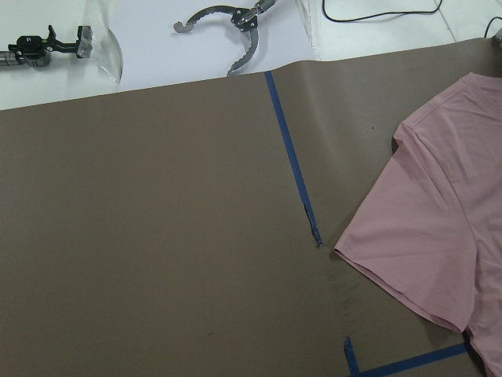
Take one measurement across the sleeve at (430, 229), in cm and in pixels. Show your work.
True span: about 14.8 cm
Endpoints: (367, 196), (475, 253)
Apparent span = sqrt((475 - 367)^2 + (253 - 196)^2) = 122 px
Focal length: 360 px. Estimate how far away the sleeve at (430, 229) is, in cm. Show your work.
Distance from the camera = focal length * true span / apparent span = 360 * 14.8 / 122 = 43.7 cm
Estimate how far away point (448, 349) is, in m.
0.408
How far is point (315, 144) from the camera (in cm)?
48.3
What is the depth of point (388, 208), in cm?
46.0
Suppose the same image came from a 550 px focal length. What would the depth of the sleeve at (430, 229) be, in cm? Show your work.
Distance from the camera = focal length * true span / apparent span = 550 * 14.8 / 122 = 66.7 cm
